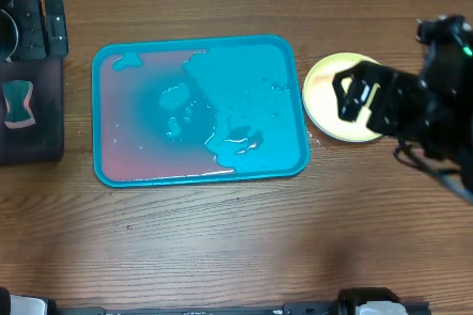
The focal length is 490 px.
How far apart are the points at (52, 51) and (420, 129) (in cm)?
39.5
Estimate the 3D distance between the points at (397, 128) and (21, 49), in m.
0.411
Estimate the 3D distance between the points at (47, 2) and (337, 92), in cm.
34.8
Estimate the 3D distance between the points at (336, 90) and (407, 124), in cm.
9.9
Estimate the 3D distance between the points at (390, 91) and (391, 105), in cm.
1.6
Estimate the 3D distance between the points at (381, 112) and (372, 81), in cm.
3.5
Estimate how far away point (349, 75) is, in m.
0.543
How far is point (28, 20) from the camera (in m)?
0.522
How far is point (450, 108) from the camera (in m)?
0.454
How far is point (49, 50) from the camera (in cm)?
55.3
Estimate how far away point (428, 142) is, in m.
0.471
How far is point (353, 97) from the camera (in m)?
0.515
